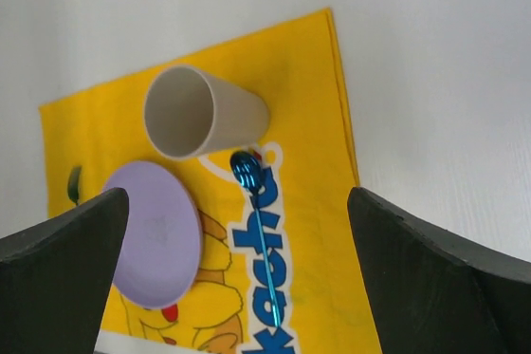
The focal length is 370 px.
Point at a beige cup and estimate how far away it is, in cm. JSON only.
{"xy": [199, 114], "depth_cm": 41.2}
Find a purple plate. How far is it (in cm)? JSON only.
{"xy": [158, 260], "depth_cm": 52.1}
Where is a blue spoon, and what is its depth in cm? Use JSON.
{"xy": [247, 170], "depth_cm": 43.0}
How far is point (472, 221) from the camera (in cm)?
33.0
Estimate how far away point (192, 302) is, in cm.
49.3
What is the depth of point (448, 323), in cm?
7.9
